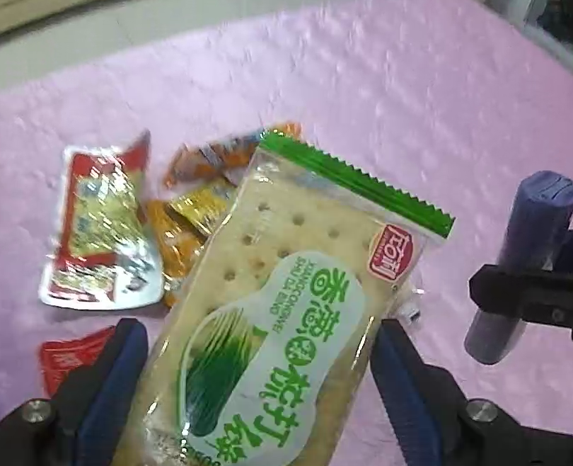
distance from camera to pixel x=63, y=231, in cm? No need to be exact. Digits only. 27
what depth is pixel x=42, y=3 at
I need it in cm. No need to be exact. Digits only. 116
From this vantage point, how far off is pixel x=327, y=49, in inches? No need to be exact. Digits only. 18
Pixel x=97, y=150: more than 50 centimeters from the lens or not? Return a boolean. false
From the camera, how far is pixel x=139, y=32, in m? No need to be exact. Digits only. 1.21
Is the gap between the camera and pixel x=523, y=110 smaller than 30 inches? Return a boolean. true
